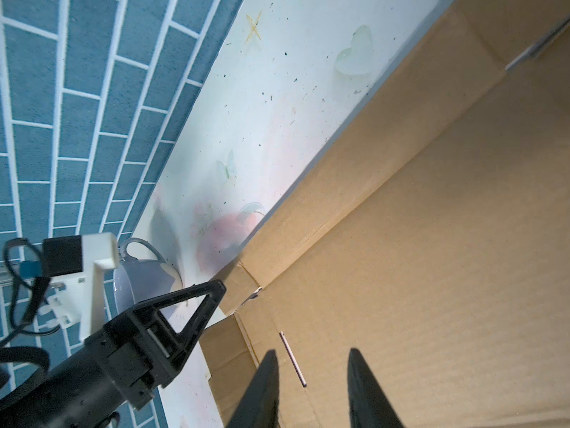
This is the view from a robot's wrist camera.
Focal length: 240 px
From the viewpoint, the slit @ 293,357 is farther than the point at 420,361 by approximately 94 mm.
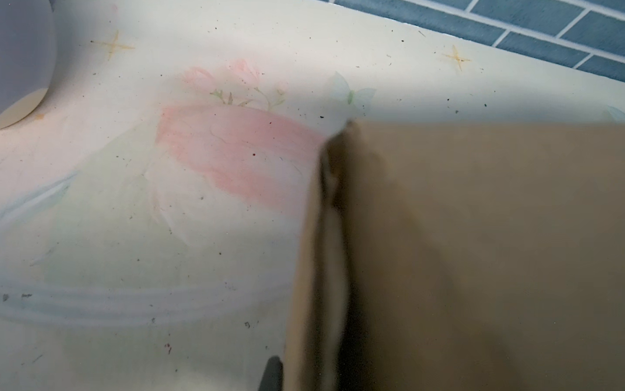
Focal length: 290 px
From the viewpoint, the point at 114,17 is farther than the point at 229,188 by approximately 36 mm.
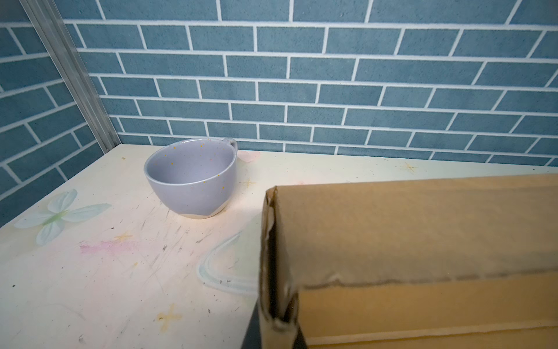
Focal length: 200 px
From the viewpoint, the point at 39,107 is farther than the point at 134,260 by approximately 138 mm.
